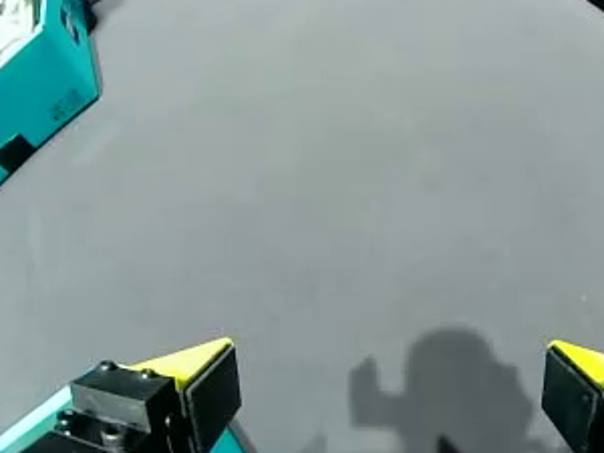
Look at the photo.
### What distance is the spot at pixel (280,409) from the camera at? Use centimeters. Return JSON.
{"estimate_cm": 32.8}

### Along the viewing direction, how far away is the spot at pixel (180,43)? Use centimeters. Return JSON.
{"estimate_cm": 52.7}

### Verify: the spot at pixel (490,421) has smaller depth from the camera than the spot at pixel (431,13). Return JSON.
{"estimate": true}

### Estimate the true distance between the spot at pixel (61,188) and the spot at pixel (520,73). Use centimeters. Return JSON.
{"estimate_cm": 56.0}

